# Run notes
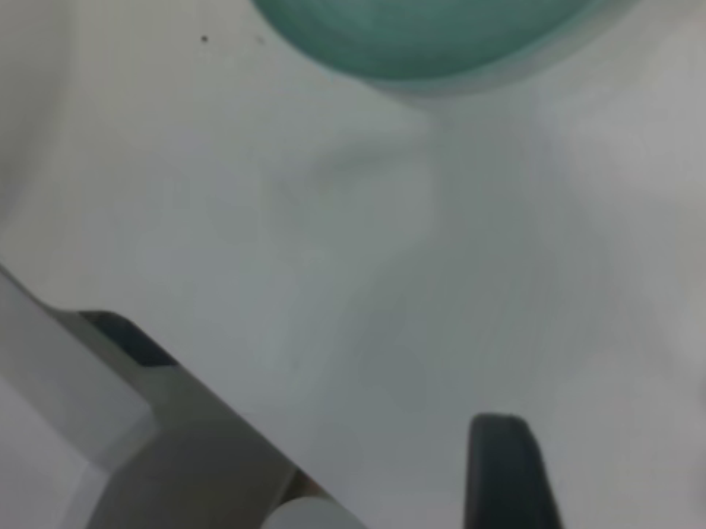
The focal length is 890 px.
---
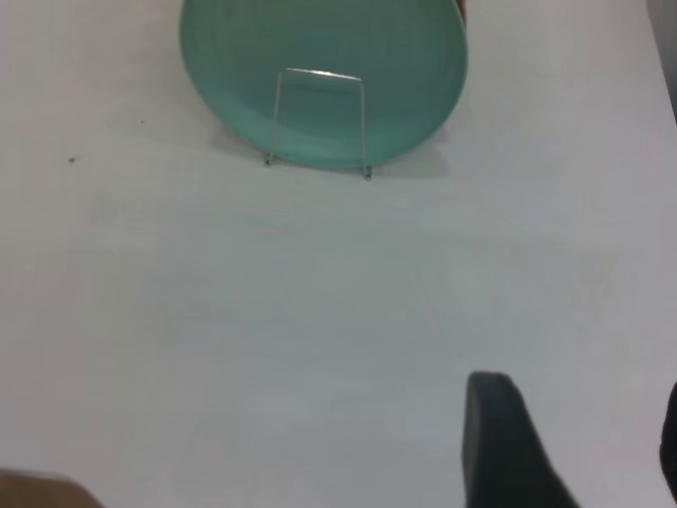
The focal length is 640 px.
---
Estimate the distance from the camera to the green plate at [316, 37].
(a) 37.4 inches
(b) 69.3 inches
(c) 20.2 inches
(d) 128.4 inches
c
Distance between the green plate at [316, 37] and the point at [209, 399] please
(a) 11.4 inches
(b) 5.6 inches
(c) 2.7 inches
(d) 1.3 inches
a
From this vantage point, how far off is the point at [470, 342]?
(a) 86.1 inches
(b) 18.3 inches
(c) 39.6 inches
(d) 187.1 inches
b
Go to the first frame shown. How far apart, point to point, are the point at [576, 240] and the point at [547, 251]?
0.4 inches
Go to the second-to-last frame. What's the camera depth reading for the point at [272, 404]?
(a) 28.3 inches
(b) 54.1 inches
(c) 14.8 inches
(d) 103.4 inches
c
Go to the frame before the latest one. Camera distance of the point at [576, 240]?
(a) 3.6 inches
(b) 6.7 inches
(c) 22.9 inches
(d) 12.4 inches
d
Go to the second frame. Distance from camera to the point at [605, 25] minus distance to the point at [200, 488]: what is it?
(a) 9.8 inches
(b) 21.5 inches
a
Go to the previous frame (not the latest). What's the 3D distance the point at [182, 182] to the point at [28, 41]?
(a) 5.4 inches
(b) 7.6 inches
a
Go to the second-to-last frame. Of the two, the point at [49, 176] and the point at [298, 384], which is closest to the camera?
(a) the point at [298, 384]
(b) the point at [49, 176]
a
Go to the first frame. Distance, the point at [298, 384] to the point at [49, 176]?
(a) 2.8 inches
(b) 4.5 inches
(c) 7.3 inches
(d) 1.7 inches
c
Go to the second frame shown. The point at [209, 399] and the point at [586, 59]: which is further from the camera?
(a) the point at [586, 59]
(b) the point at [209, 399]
a
